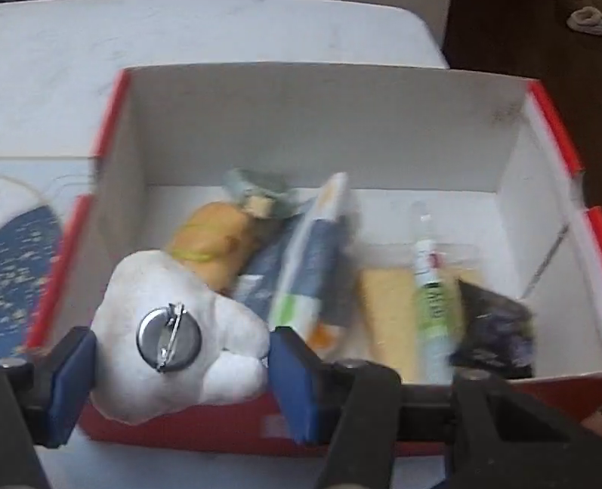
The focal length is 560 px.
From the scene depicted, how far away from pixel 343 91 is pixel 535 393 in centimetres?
22.6

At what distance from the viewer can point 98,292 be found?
29.0cm

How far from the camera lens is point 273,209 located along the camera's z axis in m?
0.328

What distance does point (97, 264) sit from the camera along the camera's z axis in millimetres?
288

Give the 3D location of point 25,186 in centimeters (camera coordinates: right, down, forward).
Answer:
(-22.4, -4.7, 41.9)

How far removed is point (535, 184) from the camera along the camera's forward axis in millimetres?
358

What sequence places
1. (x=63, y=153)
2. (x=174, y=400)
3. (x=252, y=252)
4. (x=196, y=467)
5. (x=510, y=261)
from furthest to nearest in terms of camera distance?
(x=63, y=153) > (x=510, y=261) > (x=252, y=252) > (x=196, y=467) > (x=174, y=400)

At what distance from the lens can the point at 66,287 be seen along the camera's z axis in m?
0.243

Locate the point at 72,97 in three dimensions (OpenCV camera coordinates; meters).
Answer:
(-0.217, -0.142, 0.496)

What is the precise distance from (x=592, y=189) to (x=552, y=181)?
4.706 feet

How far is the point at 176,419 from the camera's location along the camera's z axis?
25.4 cm

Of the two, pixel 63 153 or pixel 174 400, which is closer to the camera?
pixel 174 400

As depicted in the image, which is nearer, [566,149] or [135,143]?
[566,149]

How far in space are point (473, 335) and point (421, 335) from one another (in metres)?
0.033

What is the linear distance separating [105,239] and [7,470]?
0.856 ft

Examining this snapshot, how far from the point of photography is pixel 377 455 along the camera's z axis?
0.070 metres

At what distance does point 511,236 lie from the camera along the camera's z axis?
0.398 m

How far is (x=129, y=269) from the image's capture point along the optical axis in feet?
0.491

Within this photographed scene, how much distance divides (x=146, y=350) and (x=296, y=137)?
27.8 centimetres

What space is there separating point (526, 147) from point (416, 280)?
13.2 cm

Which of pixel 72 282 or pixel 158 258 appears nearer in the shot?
pixel 158 258

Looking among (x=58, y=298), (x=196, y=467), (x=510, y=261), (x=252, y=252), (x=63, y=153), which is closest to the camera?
(x=58, y=298)

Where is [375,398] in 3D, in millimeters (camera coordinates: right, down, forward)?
(13, 25, 89)
